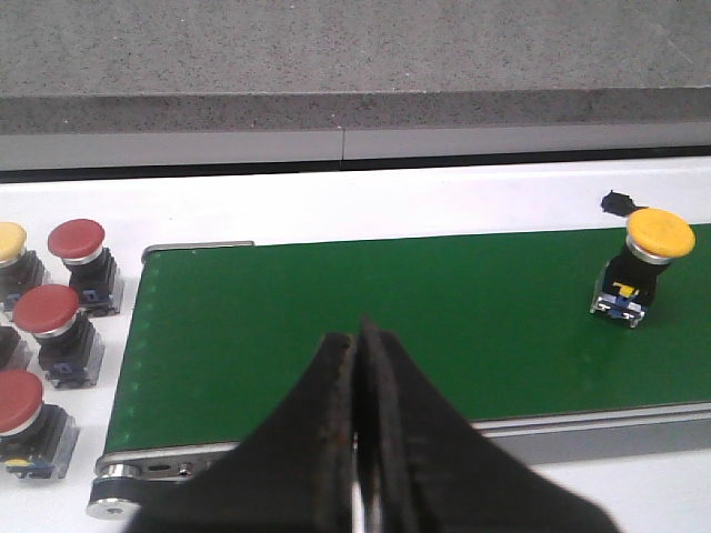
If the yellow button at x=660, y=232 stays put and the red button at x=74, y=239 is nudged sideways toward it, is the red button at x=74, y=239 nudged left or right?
right
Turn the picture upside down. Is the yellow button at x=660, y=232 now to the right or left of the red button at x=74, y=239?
left
